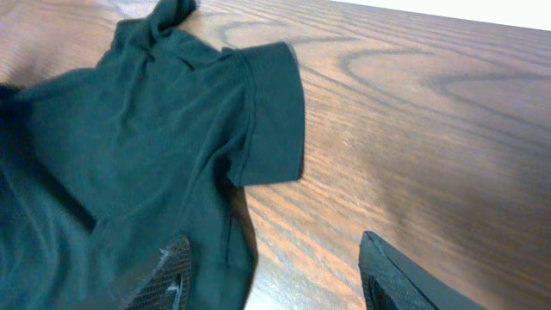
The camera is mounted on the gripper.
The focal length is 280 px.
is the spot at pixel [131, 285] closer than 96 millimeters to the camera -> Yes
What's the distance to the spot at pixel [449, 207] from the camera position? Measure in mm. Roughly is fine. -> Somewhere near 250 millimeters.
i need the depth for the spot at pixel [54, 38]
Measure in mm. Roughly is fine. -> 556 millimeters from the camera.
